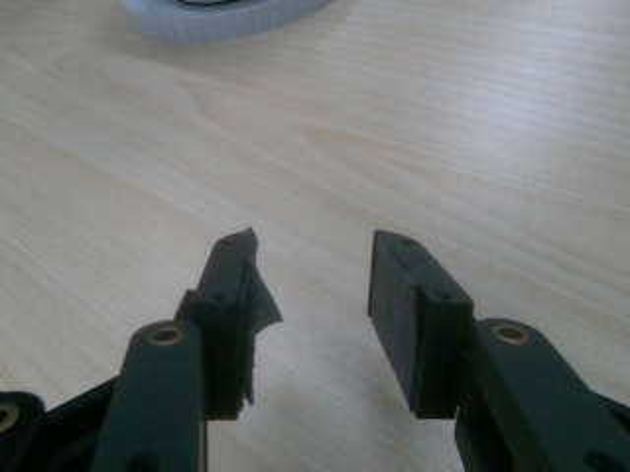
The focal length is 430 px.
Operator: How far is the spot at <245, 236> to the spot at <146, 99>? Answer in cm.
Robot: 17.1 cm
Operator: Tell me the distance between the camera and the spot at <341, 156>. Answer in cm.
Robot: 18.8 cm
Operator: From the camera, how far is the spot at <489, 303>? Answer in cm.
Robot: 14.2 cm
Operator: Say how far the spot at <292, 396> is from the spot at <30, 179>. Answer in cm.
Robot: 17.1 cm
